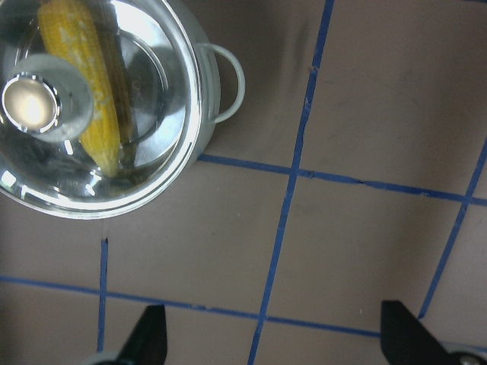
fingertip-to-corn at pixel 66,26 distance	32.6 centimeters
